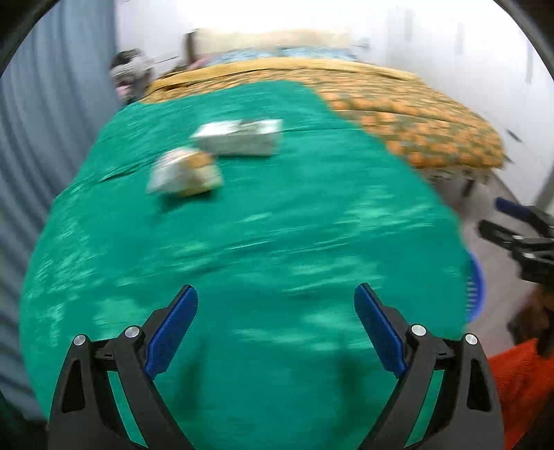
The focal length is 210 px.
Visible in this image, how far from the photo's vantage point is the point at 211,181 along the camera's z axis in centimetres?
22.3

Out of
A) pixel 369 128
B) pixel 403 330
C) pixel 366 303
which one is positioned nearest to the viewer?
pixel 403 330

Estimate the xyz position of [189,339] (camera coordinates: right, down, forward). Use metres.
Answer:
(-0.064, 0.080, 0.133)

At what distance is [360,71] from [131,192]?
1376 millimetres

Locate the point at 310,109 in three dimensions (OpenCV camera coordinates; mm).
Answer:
(79, -292, 442)

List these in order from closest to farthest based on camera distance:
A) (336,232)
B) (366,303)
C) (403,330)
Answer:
(403,330), (366,303), (336,232)

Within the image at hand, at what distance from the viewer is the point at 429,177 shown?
706 mm

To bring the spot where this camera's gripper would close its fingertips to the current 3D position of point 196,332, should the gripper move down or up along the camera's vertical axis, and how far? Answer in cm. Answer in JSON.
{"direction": "down", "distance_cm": 4.0}

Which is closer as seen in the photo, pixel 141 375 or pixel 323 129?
pixel 141 375

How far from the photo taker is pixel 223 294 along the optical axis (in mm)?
157

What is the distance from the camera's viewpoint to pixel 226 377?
11.6 centimetres

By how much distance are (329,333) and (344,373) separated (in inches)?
1.26

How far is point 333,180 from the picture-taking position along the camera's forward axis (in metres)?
0.245

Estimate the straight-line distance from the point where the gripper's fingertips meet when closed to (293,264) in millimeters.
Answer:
45

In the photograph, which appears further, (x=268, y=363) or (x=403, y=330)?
(x=268, y=363)

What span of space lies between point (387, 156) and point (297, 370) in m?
0.307

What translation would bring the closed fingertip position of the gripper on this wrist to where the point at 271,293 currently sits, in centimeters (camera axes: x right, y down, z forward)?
(-0.3, 1.2, 2.6)

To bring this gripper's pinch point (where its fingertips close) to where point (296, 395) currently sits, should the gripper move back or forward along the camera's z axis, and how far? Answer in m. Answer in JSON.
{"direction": "back", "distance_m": 0.024}

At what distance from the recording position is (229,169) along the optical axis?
27.2 centimetres

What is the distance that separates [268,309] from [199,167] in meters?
0.167

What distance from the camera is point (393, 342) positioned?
0.065 m

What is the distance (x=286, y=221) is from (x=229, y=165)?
0.133 metres

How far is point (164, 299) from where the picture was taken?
0.503 feet

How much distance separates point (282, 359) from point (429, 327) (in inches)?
4.72

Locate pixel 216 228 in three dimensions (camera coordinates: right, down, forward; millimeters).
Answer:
(-59, -3, 202)

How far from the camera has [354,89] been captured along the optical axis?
57.0cm

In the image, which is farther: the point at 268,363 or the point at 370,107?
the point at 370,107
